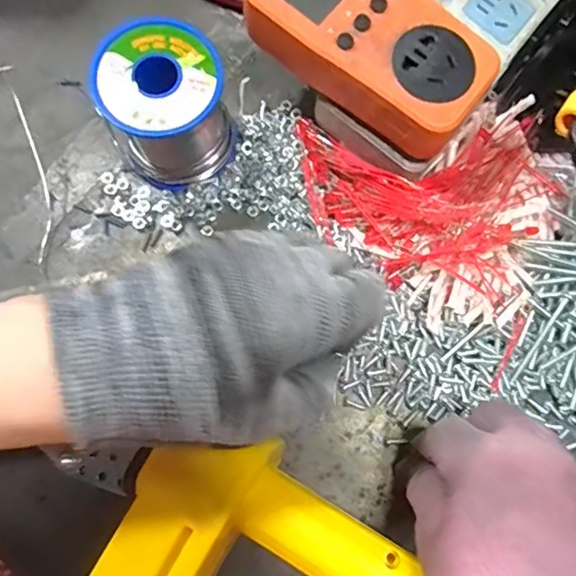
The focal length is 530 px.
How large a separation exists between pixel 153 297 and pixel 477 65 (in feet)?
0.655

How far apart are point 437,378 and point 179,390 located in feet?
0.554

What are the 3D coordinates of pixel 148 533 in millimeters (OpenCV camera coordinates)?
(-63, 110, 234)

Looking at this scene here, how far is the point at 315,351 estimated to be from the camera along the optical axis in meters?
0.192

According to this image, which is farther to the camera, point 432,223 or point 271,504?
point 432,223

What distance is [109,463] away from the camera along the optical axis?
0.870 ft

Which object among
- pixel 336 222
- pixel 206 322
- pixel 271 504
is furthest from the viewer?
pixel 336 222

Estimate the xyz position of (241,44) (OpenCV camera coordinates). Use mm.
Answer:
(-30, -158, 365)

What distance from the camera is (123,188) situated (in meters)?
0.336

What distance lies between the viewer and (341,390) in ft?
0.967

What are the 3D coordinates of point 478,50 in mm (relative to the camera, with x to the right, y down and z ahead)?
(97, -119, 273)

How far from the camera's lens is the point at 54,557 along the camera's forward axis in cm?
30.1

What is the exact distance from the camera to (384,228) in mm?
305

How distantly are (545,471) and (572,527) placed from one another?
0.074 feet

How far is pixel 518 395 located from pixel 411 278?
0.298 feet

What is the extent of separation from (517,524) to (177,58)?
269 millimetres

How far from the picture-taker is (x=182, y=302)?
18.8 cm

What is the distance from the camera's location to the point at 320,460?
289mm

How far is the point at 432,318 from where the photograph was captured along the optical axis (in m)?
0.299

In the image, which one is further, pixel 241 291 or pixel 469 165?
pixel 469 165

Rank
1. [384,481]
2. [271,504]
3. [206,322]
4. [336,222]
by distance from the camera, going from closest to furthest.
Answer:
1. [206,322]
2. [271,504]
3. [384,481]
4. [336,222]

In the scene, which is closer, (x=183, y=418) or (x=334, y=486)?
(x=183, y=418)

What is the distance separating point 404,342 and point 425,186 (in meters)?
0.090
